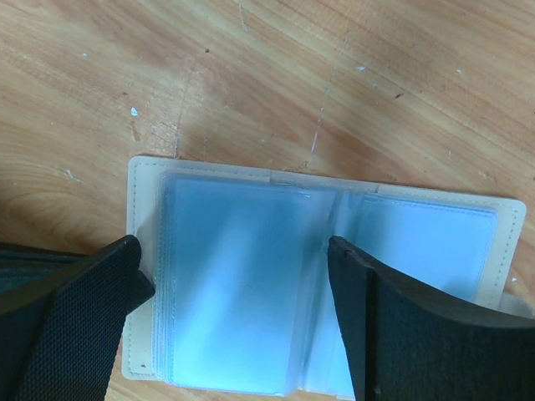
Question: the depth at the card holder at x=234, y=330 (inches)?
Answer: ~6.2 inches.

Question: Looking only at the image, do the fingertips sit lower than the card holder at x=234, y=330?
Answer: No.

